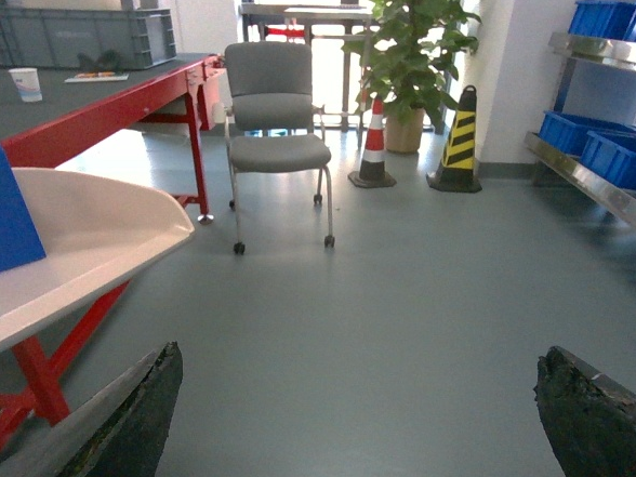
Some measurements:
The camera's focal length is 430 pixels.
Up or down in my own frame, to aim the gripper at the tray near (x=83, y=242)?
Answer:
Down
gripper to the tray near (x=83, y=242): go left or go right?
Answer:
Left
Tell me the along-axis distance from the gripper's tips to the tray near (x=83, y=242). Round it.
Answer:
20 cm
